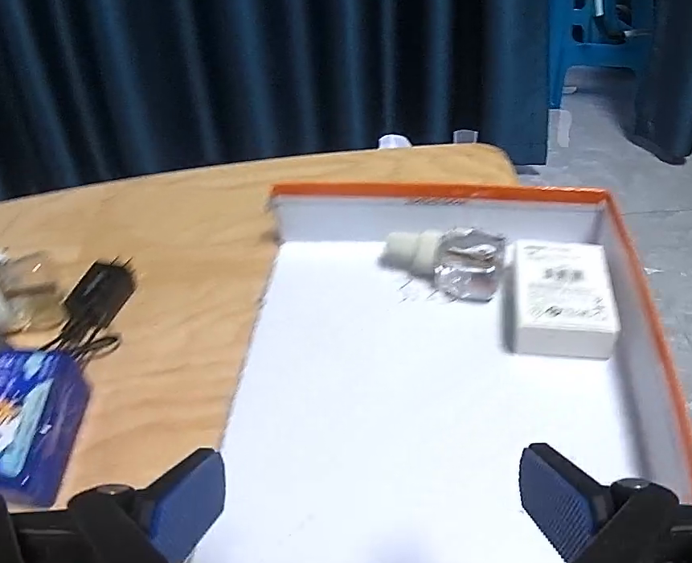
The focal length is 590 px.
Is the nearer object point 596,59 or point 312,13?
point 312,13

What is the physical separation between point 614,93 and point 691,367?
3.246 ft

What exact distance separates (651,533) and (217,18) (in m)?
1.097

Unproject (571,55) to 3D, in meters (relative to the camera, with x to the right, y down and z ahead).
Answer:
(0.559, -0.572, 1.351)

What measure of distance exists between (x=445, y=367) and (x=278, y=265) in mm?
146

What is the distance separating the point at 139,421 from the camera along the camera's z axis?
1.077 ft

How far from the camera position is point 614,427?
11.48 inches

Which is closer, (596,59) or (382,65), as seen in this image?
(382,65)

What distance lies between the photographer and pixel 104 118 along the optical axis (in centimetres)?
108.9

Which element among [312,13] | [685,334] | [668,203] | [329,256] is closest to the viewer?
[329,256]

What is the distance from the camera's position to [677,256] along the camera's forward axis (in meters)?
0.976

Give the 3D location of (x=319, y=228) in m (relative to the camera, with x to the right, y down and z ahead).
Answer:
(-0.019, -0.038, 0.423)

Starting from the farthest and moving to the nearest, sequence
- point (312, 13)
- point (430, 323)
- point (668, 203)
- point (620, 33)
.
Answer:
1. point (620, 33)
2. point (668, 203)
3. point (312, 13)
4. point (430, 323)

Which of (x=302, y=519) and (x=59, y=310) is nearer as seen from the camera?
(x=302, y=519)

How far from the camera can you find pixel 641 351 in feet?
0.958

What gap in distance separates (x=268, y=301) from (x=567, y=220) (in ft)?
0.687

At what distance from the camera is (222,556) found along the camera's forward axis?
261mm

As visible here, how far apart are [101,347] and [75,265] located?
0.107 m

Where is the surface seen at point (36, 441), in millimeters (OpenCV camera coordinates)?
(-166, 83, 280)

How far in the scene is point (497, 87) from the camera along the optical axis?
42.32 inches

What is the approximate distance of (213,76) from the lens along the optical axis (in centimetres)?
110.0

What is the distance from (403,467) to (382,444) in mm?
18

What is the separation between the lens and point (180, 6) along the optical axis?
999mm
